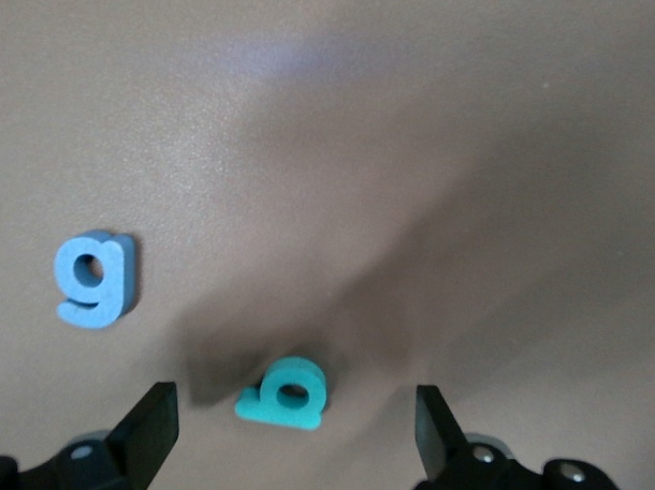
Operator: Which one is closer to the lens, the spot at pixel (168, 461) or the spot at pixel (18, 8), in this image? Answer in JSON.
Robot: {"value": "spot at pixel (18, 8)"}
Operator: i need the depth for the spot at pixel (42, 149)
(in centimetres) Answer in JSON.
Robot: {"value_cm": 13.7}
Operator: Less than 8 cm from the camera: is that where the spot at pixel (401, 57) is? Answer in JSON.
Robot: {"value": false}
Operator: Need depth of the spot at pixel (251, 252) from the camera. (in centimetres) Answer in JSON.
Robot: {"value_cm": 14.4}
